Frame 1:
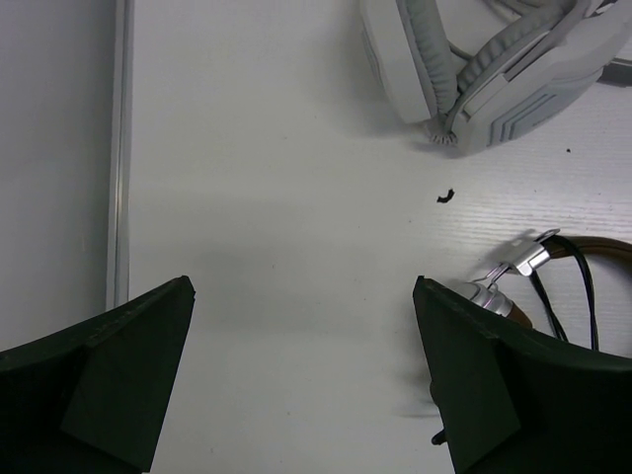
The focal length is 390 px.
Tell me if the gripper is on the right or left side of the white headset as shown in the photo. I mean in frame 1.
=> left
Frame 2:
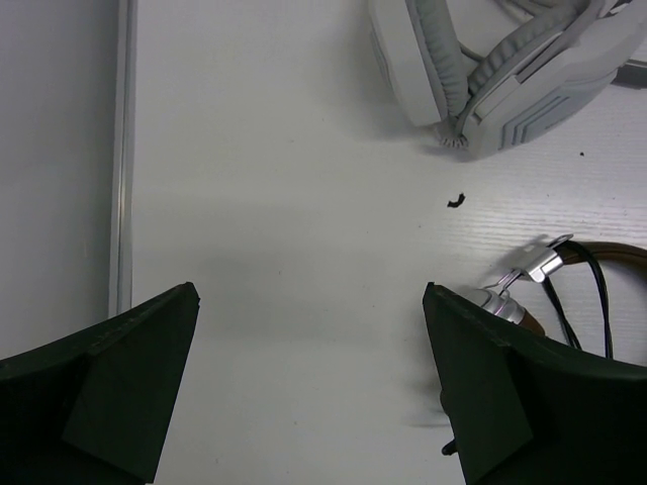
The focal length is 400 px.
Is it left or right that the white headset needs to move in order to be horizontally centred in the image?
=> left
